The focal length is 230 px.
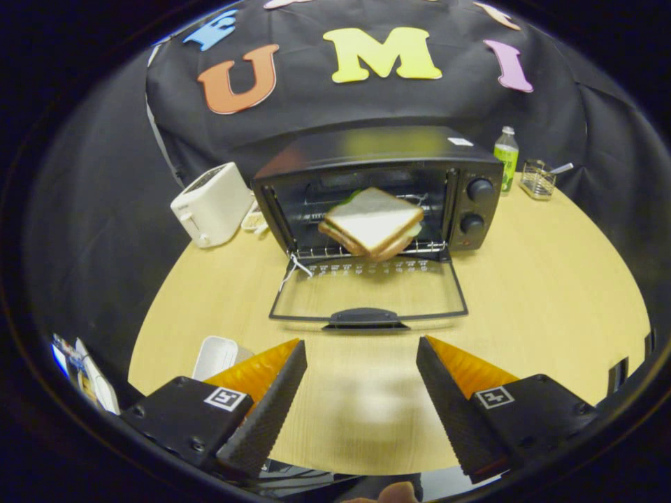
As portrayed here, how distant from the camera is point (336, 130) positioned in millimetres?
612

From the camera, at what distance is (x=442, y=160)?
223mm

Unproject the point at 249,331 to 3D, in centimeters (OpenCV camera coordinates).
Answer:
(-14.1, 14.4, 32.1)

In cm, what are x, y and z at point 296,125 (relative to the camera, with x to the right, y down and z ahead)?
(-13.8, -45.9, 60.2)

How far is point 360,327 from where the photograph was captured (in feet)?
0.93

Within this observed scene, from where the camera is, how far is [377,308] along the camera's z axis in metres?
0.28

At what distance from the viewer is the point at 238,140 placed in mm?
631

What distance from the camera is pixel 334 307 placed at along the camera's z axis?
0.33 metres

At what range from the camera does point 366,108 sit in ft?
1.82

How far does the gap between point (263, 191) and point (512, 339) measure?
0.42 m

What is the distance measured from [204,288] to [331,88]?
0.72 m

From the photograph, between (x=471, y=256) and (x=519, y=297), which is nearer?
(x=519, y=297)

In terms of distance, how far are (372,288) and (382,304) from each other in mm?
39

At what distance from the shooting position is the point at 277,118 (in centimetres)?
58.4

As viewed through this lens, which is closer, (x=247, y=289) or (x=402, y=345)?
(x=402, y=345)

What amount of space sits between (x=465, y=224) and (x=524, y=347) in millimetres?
226

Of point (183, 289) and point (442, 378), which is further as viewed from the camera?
point (183, 289)

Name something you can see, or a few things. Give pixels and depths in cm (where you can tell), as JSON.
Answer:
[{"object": "white-bread sandwich", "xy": [372, 222], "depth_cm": 30.7}, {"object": "black toaster oven", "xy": [384, 188]}, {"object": "round light-wood bench", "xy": [538, 293], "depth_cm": 25.0}]
